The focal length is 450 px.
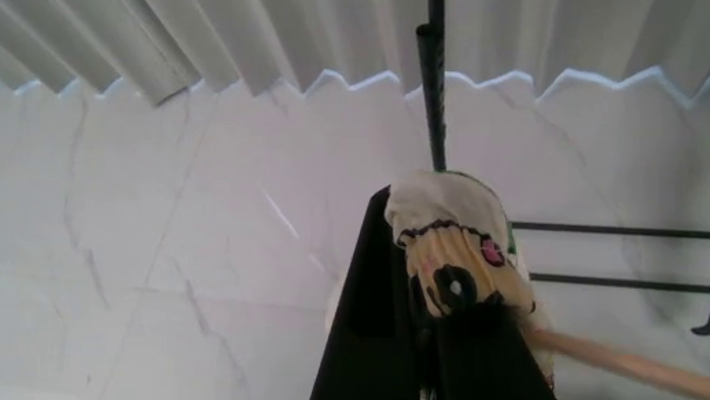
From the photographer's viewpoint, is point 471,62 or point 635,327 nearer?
point 635,327

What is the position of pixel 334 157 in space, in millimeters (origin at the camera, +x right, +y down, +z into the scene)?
(-62, -133, 1417)

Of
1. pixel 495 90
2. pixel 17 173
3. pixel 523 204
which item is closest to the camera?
pixel 523 204

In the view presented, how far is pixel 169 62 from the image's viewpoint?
1.563 m

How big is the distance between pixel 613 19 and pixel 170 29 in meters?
1.280

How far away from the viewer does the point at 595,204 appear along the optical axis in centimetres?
118.1

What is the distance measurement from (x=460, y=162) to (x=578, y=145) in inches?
13.47

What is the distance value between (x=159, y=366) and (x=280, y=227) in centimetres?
49.3

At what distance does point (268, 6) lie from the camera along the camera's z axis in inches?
50.20

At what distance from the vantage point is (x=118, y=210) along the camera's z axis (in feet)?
4.838

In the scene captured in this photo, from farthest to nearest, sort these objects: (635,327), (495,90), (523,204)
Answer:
(495,90)
(523,204)
(635,327)

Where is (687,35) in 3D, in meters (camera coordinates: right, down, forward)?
(0.883, -0.438, 1.155)

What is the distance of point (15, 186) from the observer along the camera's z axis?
63.64 inches

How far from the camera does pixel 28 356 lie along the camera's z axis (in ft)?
4.178

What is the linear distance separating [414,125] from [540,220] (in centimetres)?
48.4

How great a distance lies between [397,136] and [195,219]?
2.235ft

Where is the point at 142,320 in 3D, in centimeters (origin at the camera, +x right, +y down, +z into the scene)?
(-60.1, 34.4, 126.7)

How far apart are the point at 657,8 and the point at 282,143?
1.110 m

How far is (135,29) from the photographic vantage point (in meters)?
1.442

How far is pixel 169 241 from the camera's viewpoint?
1.379m

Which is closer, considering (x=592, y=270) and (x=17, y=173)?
(x=592, y=270)

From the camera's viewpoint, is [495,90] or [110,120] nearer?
[495,90]

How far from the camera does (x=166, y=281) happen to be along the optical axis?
51.81 inches
